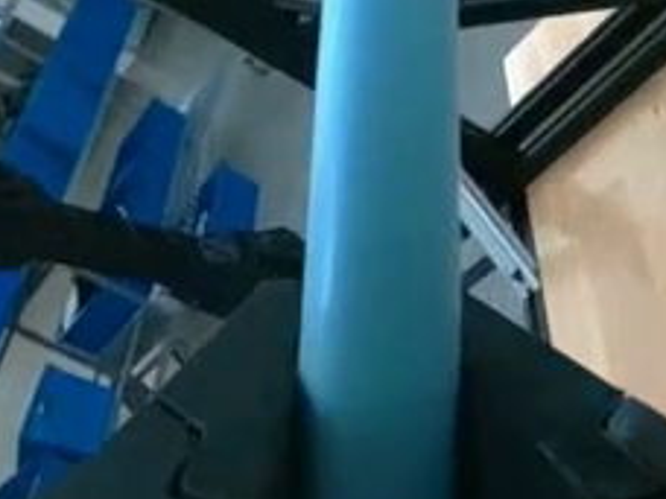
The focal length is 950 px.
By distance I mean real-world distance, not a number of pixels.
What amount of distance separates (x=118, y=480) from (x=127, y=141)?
452.2cm

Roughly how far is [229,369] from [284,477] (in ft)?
0.03

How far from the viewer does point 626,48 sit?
72.2 centimetres

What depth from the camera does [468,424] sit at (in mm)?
83

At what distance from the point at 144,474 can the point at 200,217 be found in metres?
3.92

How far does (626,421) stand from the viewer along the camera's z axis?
74mm

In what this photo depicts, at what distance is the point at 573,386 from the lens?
8.0cm

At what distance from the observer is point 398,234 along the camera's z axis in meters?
0.08

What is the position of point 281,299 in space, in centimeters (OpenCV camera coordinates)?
(-0.6, 0.5, 10.0)

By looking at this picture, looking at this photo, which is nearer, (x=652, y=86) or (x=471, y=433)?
(x=471, y=433)

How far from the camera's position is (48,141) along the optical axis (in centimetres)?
381.5

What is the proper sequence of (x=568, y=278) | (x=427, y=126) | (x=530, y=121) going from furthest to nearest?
(x=530, y=121), (x=568, y=278), (x=427, y=126)

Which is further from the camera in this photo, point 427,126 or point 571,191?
point 571,191

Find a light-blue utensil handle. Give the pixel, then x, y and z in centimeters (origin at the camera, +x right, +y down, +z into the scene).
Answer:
[378, 179], at (0.4, -0.6, 7.9)

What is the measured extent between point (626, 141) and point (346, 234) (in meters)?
0.66

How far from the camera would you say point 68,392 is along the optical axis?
11.590ft

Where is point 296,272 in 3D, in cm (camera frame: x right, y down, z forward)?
(-3.5, 2.0, 87.1)

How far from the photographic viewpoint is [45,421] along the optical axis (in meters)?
3.39
